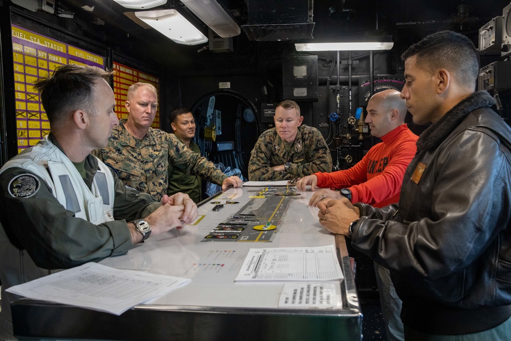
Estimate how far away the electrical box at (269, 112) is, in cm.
627.3
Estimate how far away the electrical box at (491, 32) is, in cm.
316.2
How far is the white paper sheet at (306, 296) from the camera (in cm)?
106.2
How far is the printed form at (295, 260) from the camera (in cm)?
131.2
